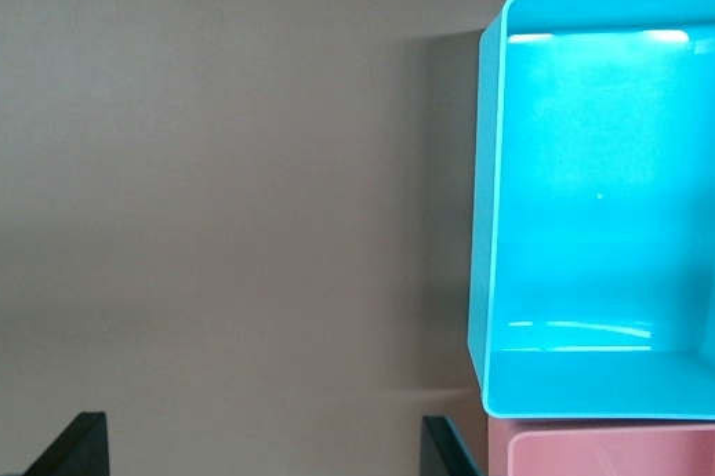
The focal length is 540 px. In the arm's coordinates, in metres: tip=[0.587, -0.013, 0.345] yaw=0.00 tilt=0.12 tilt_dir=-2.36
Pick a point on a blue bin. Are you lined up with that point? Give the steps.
Blue bin: pixel (606, 287)
Going straight down, the gripper lands at: (319, 225)
Gap right in the picture ≈ 0.266 m
Gap up in the picture ≈ -0.060 m
Picture right, in the arm's axes = (cos(yaw), sin(yaw)) = (cos(0.00), sin(0.00)) = (1.000, 0.000)
Picture up, in the arm's axes = (-sin(yaw), cos(yaw)) = (0.000, 1.000)
Move = gap right · picture right + gap up · picture up = 0.266 · (1.000, 0.000) + (-0.060) · (0.000, 1.000) = (0.266, -0.060) m
New position = tip + move = (0.587, -0.013) + (0.266, -0.060) = (0.853, -0.073) m
Length of the move = √(0.266² + (-0.060)²) = 0.273 m
Lined up (within 0.02 m)? 0.273 ≥ 0.02, so no
